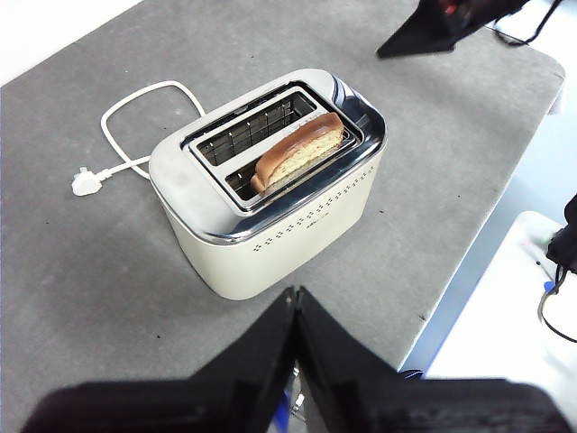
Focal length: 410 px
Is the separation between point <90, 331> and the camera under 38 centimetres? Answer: No
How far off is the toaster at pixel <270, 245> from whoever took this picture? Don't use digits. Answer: Forty-two centimetres
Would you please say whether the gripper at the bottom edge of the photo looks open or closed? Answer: The gripper looks closed, with its dark fingertips together.
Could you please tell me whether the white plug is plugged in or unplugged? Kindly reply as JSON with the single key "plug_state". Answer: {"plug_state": "unplugged"}
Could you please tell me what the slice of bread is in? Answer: The slice of bread is in one of the slots of the toaster.
